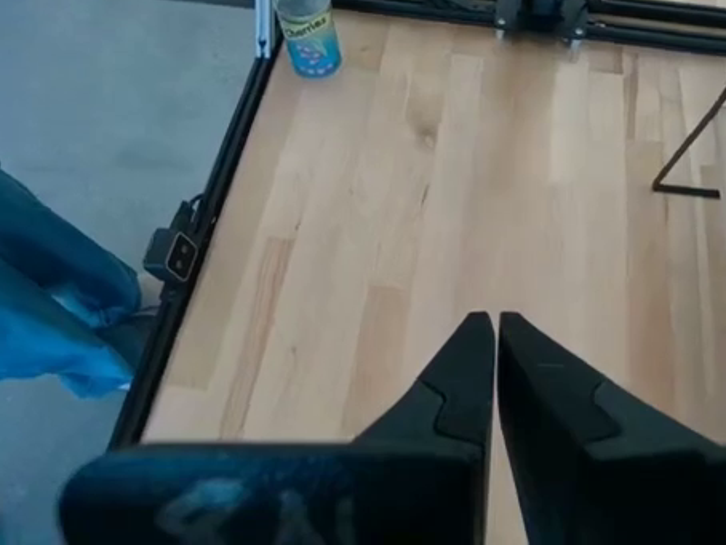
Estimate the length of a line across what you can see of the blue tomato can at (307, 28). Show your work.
Physical size: about 6.1 cm
Edges: (284, 33), (332, 24)
Size in the image = sqrt((332 - 284)^2 + (33 - 24)^2) = 49 px
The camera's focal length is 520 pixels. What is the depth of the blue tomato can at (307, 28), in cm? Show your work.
Depth = focal length * physical size / size in the image = 520 * 6.1 / 49 = 64.7 cm
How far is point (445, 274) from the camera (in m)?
0.580
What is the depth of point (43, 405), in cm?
130.0
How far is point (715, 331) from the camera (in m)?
0.559
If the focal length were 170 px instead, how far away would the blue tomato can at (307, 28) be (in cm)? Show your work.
Depth = focal length * physical size / size in the image = 170 * 6.1 / 49 = 21.2 cm
